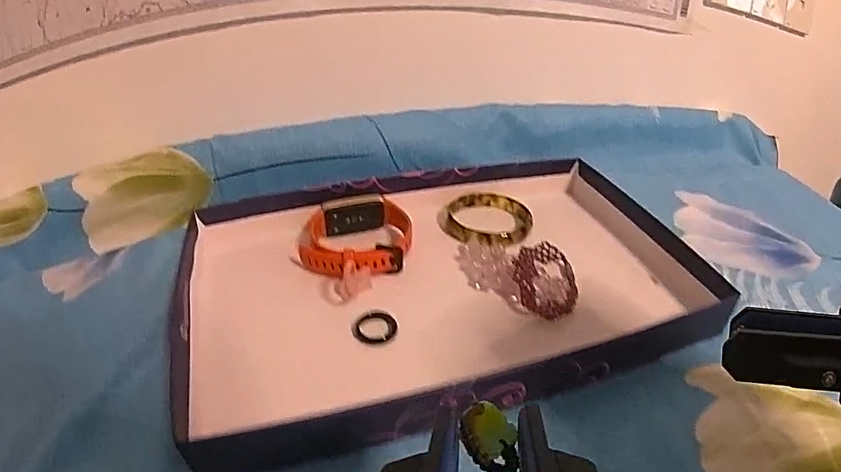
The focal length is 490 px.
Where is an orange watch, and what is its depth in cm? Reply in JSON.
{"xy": [363, 213], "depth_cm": 31.5}
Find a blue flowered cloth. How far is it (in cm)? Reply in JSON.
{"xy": [84, 462], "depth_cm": 16.1}
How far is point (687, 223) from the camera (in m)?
0.382
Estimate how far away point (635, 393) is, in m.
0.238
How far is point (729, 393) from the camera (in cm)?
24.1
